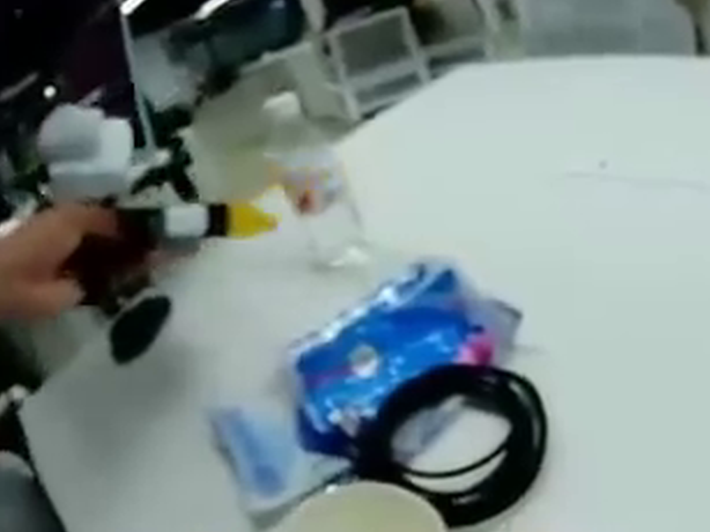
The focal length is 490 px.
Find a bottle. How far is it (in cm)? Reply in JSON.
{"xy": [304, 158], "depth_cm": 42.0}
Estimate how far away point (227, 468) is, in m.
0.33
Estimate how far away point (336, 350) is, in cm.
32.2
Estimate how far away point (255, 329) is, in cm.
45.2
